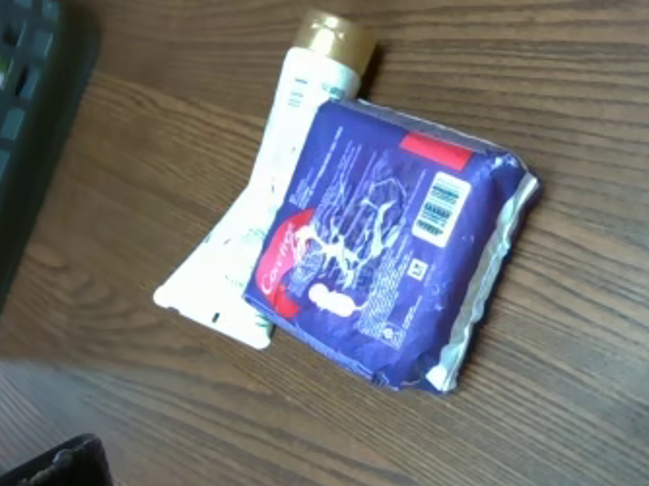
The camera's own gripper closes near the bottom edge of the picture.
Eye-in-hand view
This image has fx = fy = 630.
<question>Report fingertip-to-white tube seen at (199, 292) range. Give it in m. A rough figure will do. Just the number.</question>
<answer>0.33</answer>
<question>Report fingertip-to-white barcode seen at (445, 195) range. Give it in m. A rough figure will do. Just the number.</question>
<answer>0.21</answer>
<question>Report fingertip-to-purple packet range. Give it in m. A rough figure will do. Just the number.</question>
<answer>0.22</answer>
